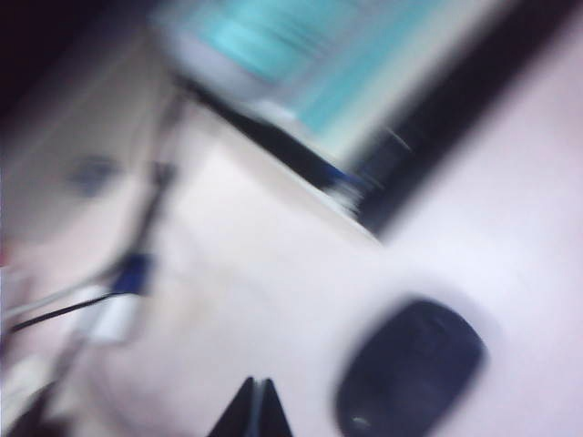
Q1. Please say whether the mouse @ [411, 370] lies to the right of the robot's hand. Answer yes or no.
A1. Yes

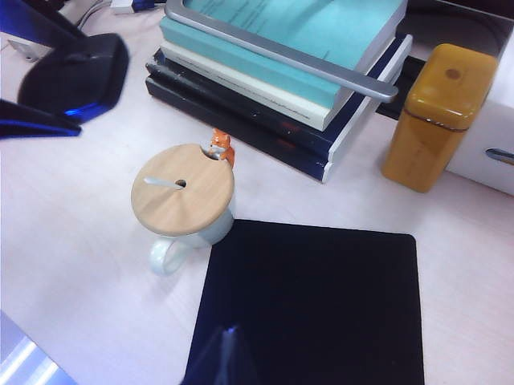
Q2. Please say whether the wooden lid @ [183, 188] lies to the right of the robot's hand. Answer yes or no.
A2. No

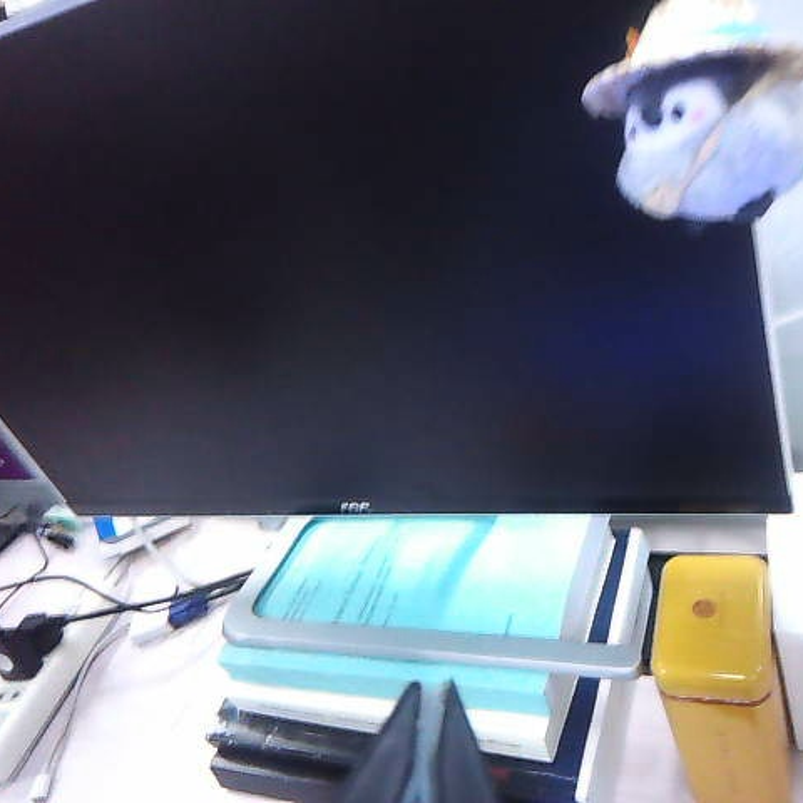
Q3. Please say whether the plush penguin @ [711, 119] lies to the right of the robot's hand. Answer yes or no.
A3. Yes

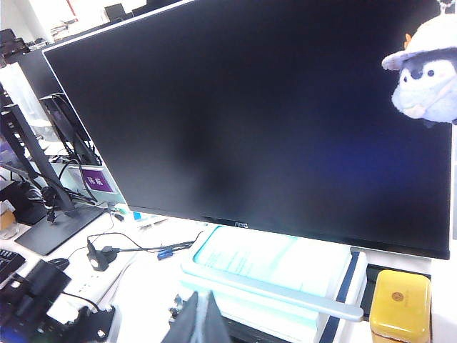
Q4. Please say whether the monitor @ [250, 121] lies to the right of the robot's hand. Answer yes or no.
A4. Yes

